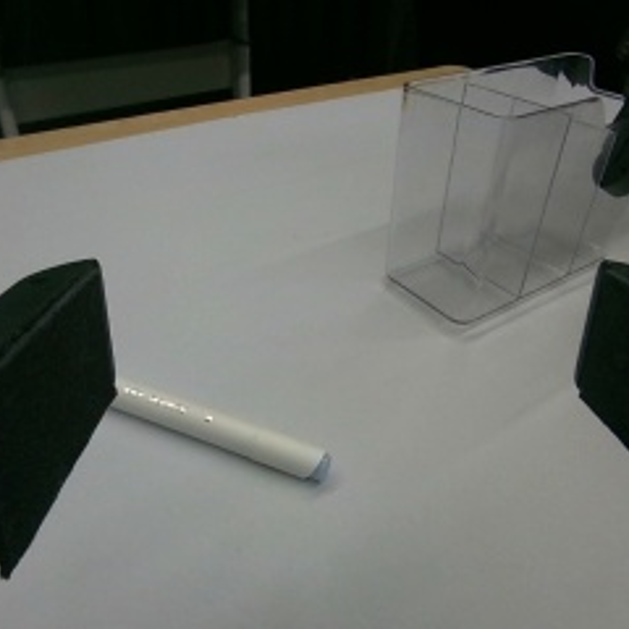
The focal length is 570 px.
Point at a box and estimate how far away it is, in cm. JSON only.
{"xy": [496, 197], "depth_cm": 23.6}
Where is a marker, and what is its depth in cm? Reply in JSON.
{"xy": [218, 428], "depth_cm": 22.0}
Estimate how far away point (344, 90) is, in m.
0.67
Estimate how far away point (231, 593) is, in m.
0.18
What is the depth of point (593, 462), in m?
0.22
